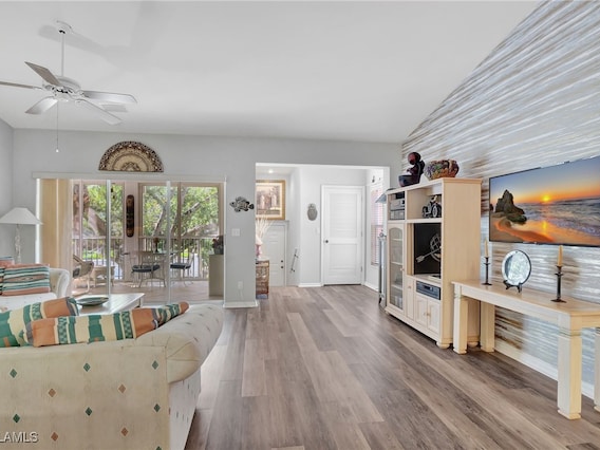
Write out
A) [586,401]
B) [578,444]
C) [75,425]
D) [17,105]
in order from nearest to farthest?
1. [75,425]
2. [578,444]
3. [586,401]
4. [17,105]

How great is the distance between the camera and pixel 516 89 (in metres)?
3.29

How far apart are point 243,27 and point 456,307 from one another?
331 cm

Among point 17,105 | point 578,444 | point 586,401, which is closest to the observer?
point 578,444

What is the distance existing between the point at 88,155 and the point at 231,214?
2265 mm

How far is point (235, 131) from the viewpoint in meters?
5.24

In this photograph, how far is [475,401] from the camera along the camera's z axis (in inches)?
96.5

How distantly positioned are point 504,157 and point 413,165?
3.88ft

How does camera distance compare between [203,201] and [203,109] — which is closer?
[203,109]

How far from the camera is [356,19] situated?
2988 mm

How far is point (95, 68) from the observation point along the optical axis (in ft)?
11.6

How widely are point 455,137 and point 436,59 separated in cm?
103

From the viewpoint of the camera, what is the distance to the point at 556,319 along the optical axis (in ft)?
7.81

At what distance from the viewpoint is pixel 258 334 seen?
4008 millimetres

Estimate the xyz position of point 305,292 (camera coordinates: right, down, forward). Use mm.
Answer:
(112, 1277, 6585)

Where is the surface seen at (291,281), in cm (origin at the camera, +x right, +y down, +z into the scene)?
(-20, 125, 763)

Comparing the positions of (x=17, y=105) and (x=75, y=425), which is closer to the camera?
(x=75, y=425)

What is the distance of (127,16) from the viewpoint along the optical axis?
2.85 m

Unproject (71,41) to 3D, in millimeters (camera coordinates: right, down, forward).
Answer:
(-2051, -1644, 3127)

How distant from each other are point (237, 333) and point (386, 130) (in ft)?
11.8

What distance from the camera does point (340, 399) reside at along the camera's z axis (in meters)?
2.48

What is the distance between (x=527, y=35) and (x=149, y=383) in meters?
4.00

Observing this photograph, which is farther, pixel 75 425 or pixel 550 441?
pixel 550 441
